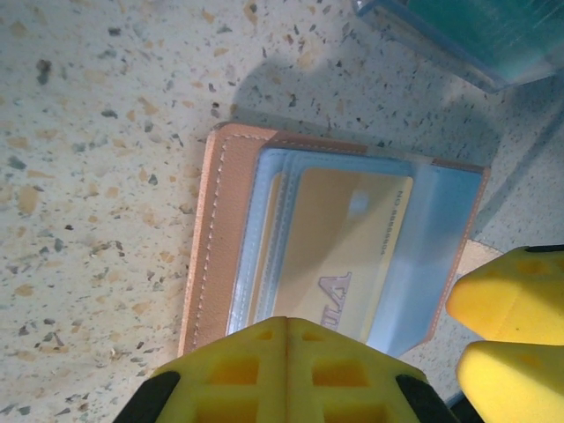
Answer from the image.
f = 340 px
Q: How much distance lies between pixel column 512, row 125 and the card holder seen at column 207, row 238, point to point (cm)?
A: Roughly 19.3 cm.
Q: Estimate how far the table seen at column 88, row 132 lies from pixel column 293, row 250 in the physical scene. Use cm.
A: Roughly 5.9 cm.
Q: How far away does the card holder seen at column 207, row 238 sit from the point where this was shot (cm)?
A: Roughly 8.9 cm.
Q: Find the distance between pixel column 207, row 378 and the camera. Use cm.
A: Roughly 6.5 cm.
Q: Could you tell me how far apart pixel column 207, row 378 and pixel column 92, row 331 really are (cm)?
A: Roughly 3.7 cm.
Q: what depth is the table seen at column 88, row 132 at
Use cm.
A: Roughly 7.0 cm.
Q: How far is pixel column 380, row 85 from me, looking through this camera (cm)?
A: Roughly 11.8 cm.
